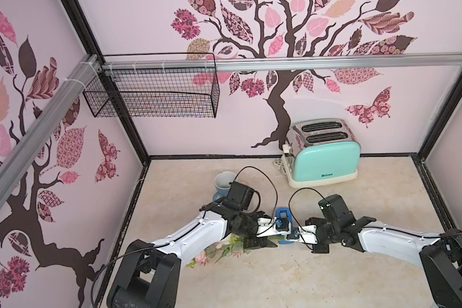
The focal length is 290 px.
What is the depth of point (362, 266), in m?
0.929
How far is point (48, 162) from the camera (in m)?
0.738
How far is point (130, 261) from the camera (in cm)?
47.2
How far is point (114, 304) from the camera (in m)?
0.472
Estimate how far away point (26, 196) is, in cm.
67.5
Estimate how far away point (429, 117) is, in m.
1.169
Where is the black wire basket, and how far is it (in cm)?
(109, 93), 98.0 cm
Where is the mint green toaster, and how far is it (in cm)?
(325, 151), 101.0 cm
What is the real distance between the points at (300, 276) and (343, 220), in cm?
27.1
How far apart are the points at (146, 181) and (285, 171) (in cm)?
55.3
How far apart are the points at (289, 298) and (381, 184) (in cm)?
57.3
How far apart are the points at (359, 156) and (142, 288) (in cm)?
83.8
